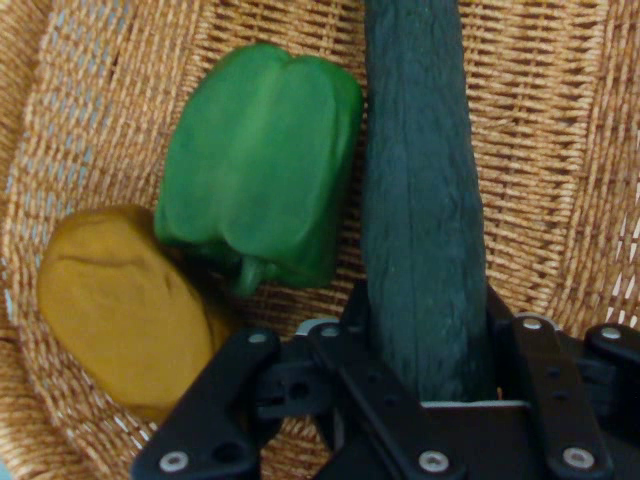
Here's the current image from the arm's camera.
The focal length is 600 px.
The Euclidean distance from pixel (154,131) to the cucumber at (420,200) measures 5.9in.
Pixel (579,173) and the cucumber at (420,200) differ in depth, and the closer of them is the cucumber at (420,200).
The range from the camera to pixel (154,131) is 10.6in.
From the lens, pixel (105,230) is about 7.8in away.
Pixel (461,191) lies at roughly 6.6in from the camera.
